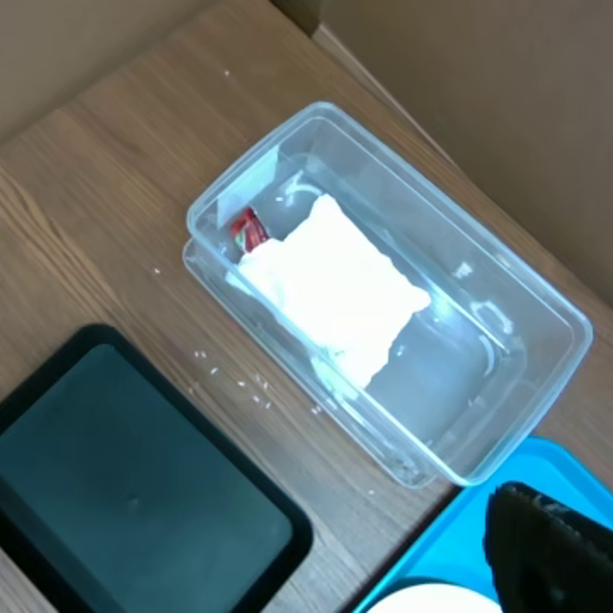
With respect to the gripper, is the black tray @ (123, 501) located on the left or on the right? Left
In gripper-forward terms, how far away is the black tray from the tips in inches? About 11.3 inches
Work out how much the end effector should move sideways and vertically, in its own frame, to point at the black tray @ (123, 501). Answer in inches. Left by 3.5 inches, down by 11.4 inches
